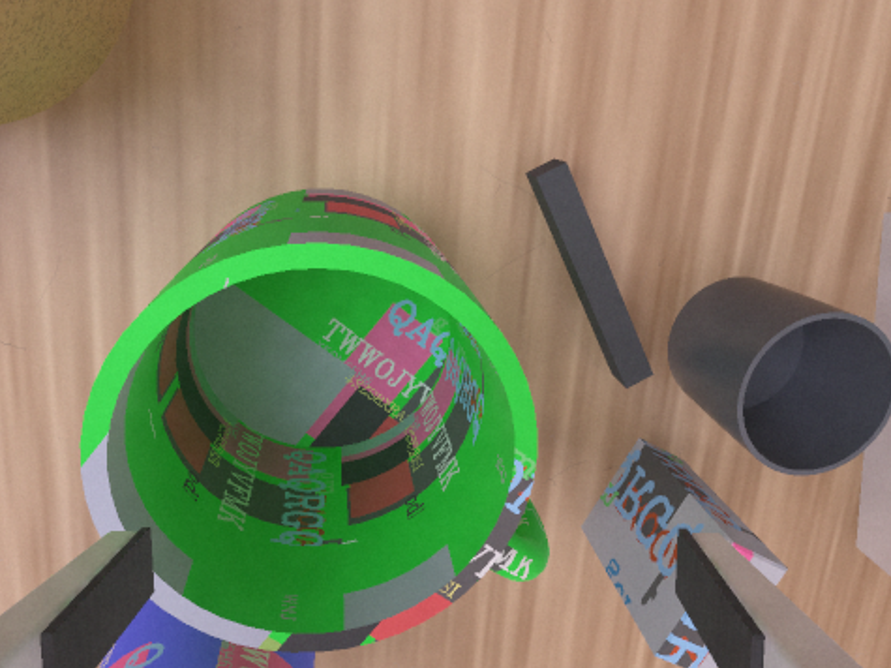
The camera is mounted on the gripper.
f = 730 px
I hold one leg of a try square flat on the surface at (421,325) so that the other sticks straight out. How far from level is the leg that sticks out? ~90°
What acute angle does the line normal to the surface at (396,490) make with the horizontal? ~1°
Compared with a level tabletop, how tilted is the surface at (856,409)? ~89°
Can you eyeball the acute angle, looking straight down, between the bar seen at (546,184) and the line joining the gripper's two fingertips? ~65°
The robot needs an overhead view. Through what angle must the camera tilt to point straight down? ~20°
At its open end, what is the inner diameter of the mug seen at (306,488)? ~0.076m
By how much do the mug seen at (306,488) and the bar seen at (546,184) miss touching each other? ~0.033m
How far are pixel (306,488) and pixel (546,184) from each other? ~0.109m
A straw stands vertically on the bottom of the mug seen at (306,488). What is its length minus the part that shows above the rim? ~0.081m
